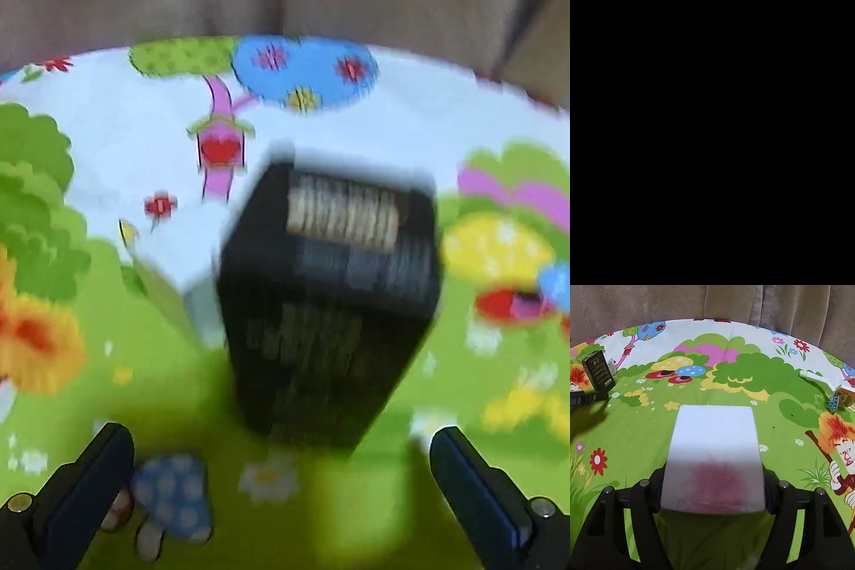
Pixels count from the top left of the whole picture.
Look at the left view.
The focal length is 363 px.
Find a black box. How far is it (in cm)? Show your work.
Pixel: (328, 303)
Edge pixels: (216, 284), (428, 329)
Span in pixels = sqrt((428 - 216)^2 + (329 - 284)^2) = 217 px
Actual span ≈ 3.6 cm
Distance = focal length * actual span / span in pixels = 363 * 3.6 / 217 = 6.0 cm
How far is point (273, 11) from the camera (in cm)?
19.5
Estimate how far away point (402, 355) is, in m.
0.06
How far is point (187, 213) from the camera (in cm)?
13.8
